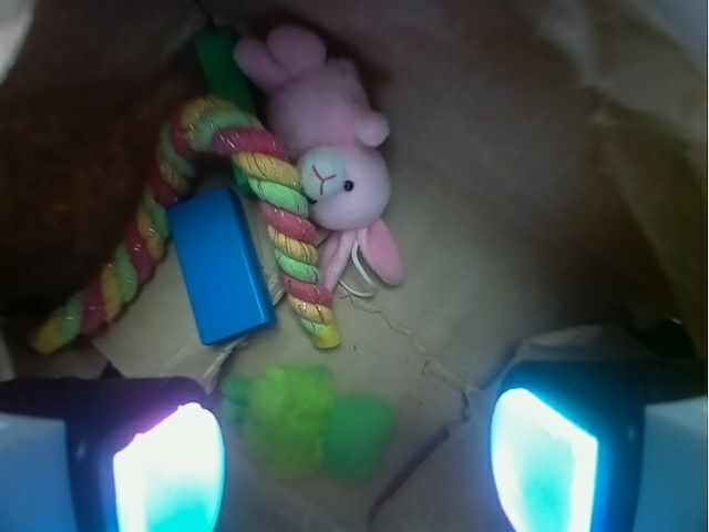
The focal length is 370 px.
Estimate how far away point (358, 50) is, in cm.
13.5
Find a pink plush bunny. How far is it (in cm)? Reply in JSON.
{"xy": [334, 165], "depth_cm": 13.9}
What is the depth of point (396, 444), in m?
0.179
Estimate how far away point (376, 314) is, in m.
0.180
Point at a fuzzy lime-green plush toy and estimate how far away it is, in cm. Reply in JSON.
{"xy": [305, 421], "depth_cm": 14.9}
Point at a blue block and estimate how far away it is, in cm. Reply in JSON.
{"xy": [222, 263], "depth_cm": 15.7}
